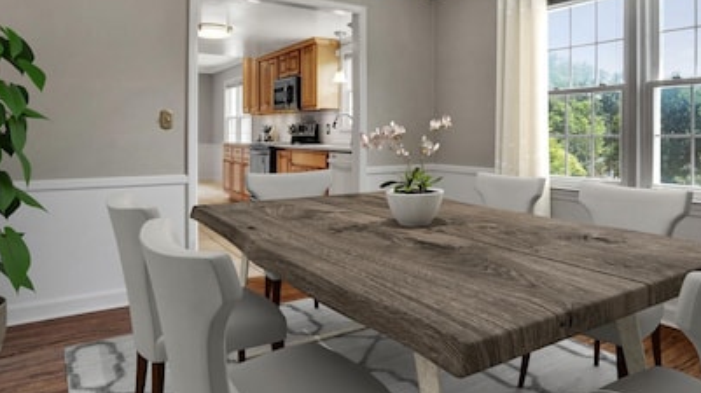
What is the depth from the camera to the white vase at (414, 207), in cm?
196.3
